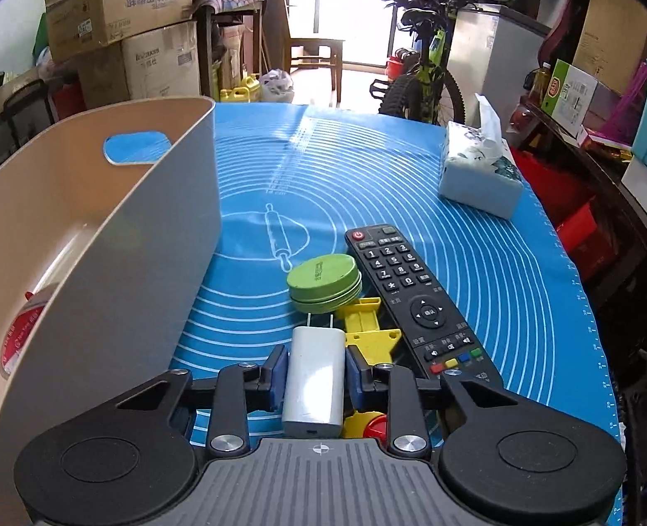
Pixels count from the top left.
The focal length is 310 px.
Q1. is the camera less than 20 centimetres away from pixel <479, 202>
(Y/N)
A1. N

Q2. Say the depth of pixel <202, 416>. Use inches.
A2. 6.1 inches

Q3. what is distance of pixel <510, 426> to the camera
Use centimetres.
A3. 5.4 centimetres

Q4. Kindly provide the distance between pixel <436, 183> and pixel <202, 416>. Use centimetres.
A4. 33.2 centimetres

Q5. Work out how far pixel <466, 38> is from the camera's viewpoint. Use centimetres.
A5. 117.7 centimetres

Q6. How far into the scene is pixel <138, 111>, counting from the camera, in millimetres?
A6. 201 millimetres

